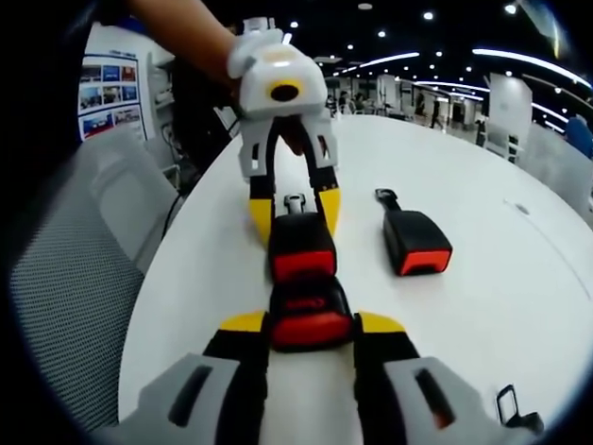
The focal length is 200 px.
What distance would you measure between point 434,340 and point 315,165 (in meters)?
0.180

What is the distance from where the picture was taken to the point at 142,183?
0.241 metres

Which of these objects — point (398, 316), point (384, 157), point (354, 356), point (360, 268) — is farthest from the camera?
point (384, 157)

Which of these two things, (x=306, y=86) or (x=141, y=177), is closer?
(x=306, y=86)

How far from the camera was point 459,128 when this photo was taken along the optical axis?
3.594 metres

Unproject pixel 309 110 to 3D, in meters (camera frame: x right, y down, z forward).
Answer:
(0.011, -0.104, 0.163)

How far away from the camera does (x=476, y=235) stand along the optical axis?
17.2 centimetres

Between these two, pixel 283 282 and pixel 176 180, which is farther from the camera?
pixel 176 180

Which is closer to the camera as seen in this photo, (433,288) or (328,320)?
(328,320)

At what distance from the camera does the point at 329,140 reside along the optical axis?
7.13 inches

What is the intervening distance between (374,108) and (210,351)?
6117mm

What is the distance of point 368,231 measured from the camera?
20.3cm

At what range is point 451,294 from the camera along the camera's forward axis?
0.122 m

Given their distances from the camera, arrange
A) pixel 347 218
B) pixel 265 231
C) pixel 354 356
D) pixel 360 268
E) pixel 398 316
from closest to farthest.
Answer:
1. pixel 354 356
2. pixel 398 316
3. pixel 360 268
4. pixel 265 231
5. pixel 347 218

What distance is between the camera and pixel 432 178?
314mm

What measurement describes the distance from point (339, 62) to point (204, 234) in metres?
6.818

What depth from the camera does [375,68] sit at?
14.337 ft

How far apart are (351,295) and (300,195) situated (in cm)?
16.0

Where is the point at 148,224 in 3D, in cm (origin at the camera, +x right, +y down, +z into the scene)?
(-22.2, 0.2, 23.9)

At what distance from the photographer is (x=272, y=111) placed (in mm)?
157

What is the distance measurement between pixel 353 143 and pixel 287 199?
39.9 cm

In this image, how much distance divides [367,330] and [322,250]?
0.071 metres

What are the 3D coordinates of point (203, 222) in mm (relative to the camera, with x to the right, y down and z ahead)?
(-128, 0, 253)
